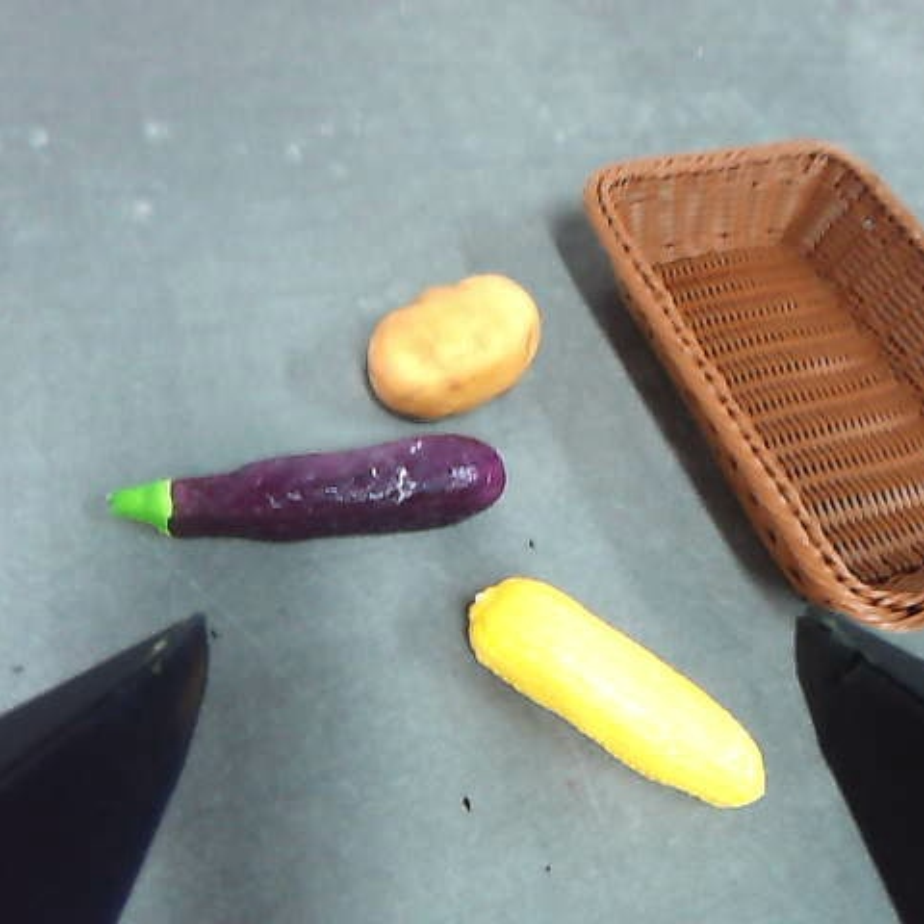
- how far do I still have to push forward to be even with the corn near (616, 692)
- I'd say 6.8 inches.
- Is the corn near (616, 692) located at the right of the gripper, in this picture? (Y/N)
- Y
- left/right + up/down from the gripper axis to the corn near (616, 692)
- Move the gripper 1.7 inches right and 5.2 inches down.
